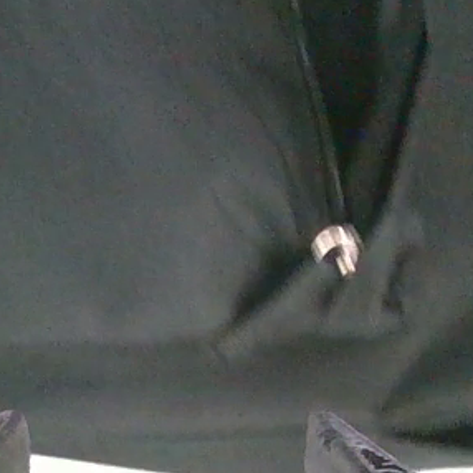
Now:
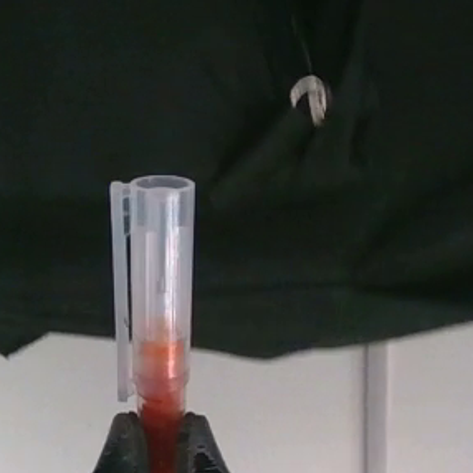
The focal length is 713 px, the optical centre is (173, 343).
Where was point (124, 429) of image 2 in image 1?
on the gripper
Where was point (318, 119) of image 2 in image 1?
[347, 272]
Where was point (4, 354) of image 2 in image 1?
hidden
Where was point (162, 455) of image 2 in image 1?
on the gripper
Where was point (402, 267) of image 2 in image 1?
[438, 410]
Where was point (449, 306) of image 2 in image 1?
out of view
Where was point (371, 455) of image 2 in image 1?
out of view
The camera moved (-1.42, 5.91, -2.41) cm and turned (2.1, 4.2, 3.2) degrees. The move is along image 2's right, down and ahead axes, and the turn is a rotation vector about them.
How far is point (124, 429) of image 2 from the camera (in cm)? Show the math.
Same point in image 1: it moves with the camera, so can't triangulate
Depth ~ 13.3 cm
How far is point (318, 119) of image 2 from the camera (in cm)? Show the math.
Same point in image 1: (347, 272)
Lens distortion: small
Without the rotation = (347, 272) rotated by (-2.1, -4.2, -3.2) degrees = (289, 291)
Shift in y = 291 - 119 = 172 px
Pixels from centre = 291 - 343 = -52 px
Depth = (focal length * move down - pixels from centre * move ahead) / shift = (713 * 5.91 - (-52) * (-2.41)) / 172 = (4213.83 - 125.32) / 172 = 4088.51 / 172 = 23.8 cm
